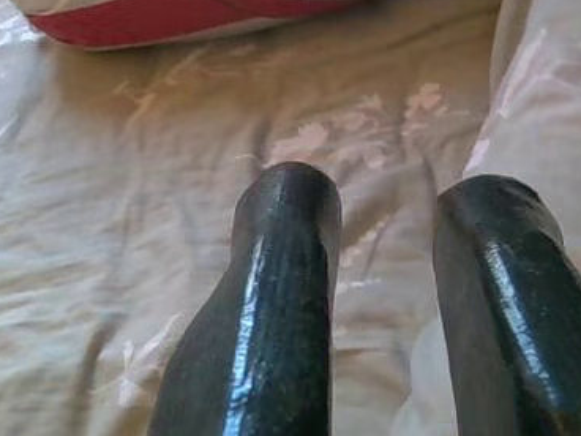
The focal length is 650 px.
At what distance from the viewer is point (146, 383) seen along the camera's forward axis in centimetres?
46.2

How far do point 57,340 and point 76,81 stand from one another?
1.186ft

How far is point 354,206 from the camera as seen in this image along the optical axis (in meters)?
0.522

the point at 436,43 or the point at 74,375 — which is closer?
the point at 74,375

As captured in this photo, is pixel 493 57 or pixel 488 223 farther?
pixel 493 57

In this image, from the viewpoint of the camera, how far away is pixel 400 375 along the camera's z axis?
1.356ft

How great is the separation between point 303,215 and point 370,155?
48.2cm

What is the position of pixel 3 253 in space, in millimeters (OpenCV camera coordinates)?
(-258, 31, 595)

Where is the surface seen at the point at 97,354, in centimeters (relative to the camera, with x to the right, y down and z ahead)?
(-14.3, 10.0, 49.0)

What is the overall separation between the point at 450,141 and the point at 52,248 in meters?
0.365

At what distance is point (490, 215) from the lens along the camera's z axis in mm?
82

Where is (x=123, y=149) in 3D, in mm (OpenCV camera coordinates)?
(-168, -71, 650)

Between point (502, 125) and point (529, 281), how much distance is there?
39.2cm

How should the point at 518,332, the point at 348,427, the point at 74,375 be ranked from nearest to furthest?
the point at 518,332, the point at 348,427, the point at 74,375

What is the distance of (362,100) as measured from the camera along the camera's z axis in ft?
1.988

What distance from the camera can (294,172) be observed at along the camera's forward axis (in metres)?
0.090

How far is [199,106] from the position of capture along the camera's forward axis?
0.663m

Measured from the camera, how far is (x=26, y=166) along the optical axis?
2.215 feet

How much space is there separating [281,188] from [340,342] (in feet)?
1.202

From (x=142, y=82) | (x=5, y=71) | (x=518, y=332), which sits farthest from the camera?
(x=5, y=71)

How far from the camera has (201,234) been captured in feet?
1.784

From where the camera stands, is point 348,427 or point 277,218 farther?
point 348,427

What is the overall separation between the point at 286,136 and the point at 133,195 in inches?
6.00
